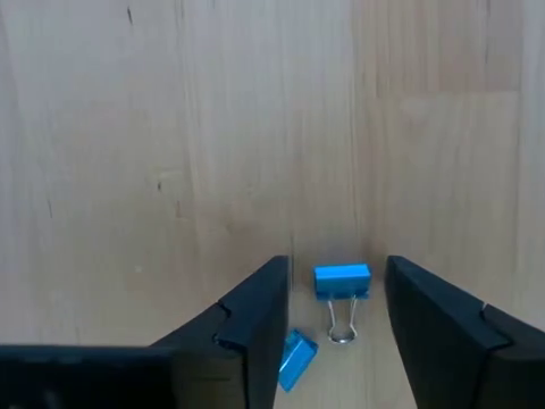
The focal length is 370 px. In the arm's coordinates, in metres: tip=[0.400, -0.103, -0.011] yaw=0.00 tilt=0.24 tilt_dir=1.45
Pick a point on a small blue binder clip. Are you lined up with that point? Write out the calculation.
Small blue binder clip: pixel (342, 282)
Going straight down, the gripper lands at: (327, 272)
Offset right in the image ≈ 0.003 m
Offset up in the image ≈ -0.002 m
Image right, in the arm's axes = (cos(yaw), sin(yaw)) = (cos(0.00), sin(0.00)) = (1.000, 0.000)
Image up, in the arm's axes = (-sin(yaw), cos(yaw)) = (0.000, 1.000)
Move = offset right × image right + offset up × image up = 0.003 × (1.000, 0.000) + (-0.002) × (0.000, 1.000) = (0.003, -0.002) m
Target = tip + move = (0.400, -0.103) + (0.003, -0.002) = (0.403, -0.105) m
Length of the move = √(0.003² + (-0.002)²) = 0.004 m
Lined up (within 0.02 m)? 0.004 < 0.02, so yes
